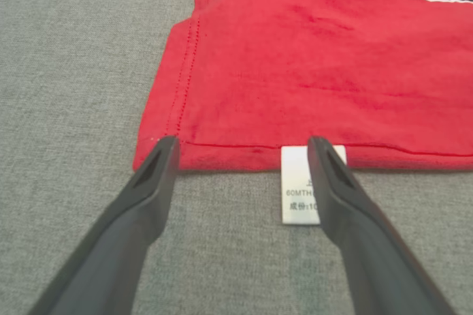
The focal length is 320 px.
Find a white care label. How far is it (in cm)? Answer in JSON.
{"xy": [296, 182], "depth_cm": 12.8}
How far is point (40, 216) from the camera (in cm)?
13.0
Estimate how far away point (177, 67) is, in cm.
16.2
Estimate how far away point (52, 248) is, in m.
0.123
